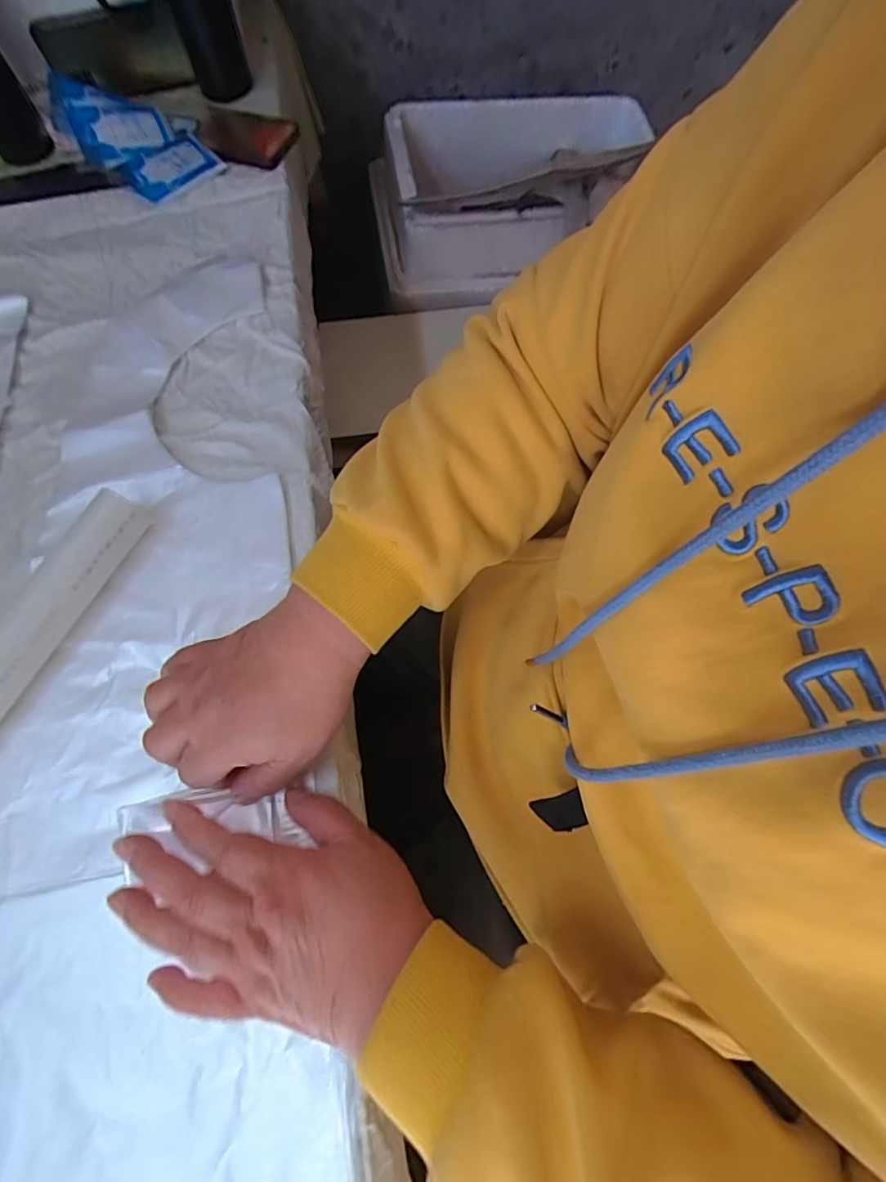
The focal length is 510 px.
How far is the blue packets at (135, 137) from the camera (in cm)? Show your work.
Endpoints: (49, 104), (223, 169)
Real span ≈ 19.3 cm
Span in pixels = √((223 − 49)² + (169 − 104)²) = 186 px
Depth = focal length × real span ÷ span in pixels = 510 × 19.3 ÷ 186 = 52.9 cm
